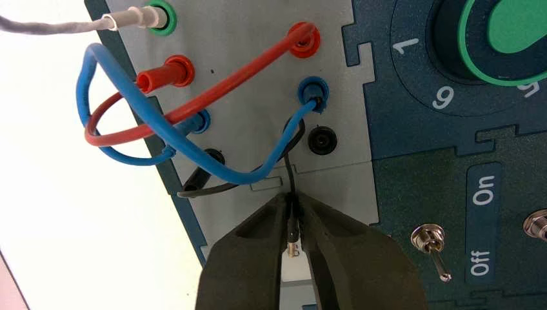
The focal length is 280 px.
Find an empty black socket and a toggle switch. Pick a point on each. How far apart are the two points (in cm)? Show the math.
Empty black socket: pixel (322, 140), depth: about 13.1 cm
Toggle switch: pixel (430, 239), depth: about 14.1 cm
Difference in the image plane: about 7.6 cm
Depth difference = 14.1 - 13.1 = 1.0 cm
Total distance = sqrt(difference in the image plane^2 + depth difference^2) = sqrt(7.6^2 + 1.0^2) = 7.7 cm
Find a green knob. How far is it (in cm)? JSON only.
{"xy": [510, 32], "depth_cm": 8.9}
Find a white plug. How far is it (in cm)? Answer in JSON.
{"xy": [139, 17], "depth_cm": 9.8}
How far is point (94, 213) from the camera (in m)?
0.277
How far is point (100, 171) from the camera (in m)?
0.256
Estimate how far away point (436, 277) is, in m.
0.158
